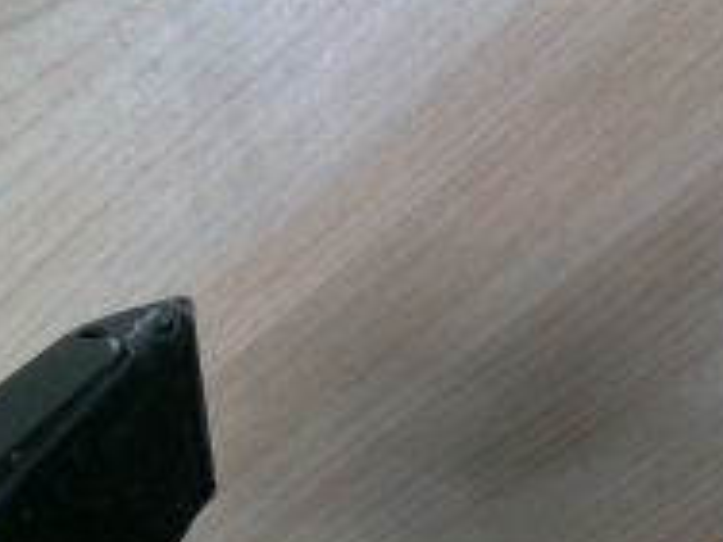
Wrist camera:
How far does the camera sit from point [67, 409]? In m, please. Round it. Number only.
0.08
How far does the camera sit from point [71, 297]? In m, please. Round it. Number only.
0.13
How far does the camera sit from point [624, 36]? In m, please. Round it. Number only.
0.10
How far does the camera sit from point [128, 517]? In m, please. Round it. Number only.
0.08
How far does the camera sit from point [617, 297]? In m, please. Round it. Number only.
0.11
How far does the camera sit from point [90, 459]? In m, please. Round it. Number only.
0.08
